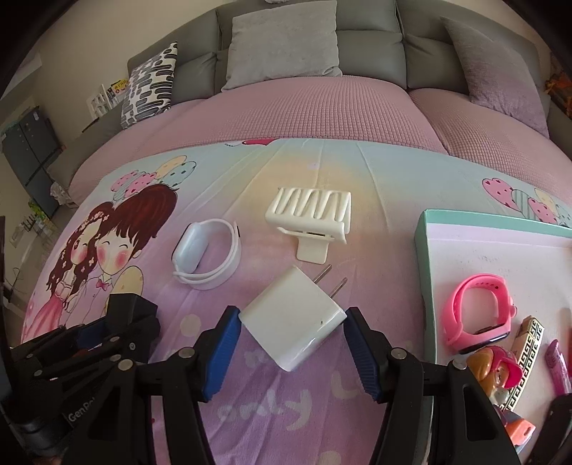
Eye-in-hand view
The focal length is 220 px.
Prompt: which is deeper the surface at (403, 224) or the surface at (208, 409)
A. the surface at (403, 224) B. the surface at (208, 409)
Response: A

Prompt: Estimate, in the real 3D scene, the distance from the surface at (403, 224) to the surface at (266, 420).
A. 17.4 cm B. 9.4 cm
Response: A

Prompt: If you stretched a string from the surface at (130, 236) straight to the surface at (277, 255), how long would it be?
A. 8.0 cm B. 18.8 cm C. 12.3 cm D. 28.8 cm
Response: B

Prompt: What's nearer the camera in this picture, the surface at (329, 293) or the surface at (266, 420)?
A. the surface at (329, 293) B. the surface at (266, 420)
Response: B

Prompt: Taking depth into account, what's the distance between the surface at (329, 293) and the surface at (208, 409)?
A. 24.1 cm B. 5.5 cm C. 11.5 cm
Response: C

